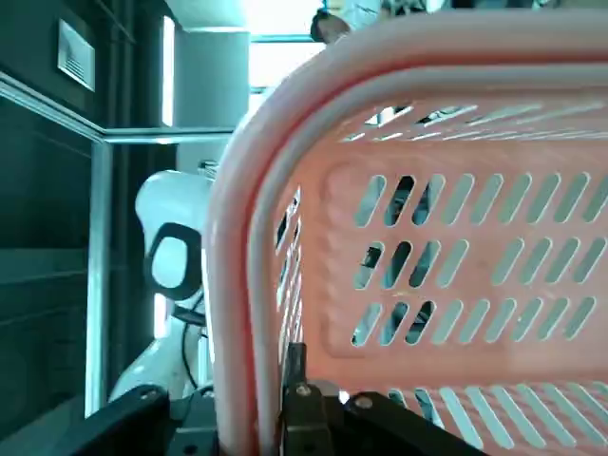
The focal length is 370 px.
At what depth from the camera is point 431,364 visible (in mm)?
241

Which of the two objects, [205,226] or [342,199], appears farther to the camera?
[342,199]

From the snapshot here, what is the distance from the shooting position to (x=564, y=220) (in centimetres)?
23.8

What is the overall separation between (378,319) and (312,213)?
83 mm

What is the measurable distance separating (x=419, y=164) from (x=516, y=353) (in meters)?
0.142

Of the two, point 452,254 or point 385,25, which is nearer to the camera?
point 385,25

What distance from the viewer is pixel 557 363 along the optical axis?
24.3cm

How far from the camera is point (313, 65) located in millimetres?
73

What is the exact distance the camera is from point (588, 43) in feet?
0.230

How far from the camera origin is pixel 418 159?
0.763ft

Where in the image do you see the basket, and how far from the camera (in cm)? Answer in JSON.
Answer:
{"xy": [427, 237], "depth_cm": 22.9}

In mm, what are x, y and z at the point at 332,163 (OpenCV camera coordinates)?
(17, -41, 231)

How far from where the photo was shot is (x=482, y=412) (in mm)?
211

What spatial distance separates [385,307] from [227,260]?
0.579 feet

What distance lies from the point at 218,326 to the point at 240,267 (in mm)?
14

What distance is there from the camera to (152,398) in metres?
0.099

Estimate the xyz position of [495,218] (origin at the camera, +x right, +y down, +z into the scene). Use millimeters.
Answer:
(122, -7, 234)

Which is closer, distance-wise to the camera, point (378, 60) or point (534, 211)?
point (378, 60)
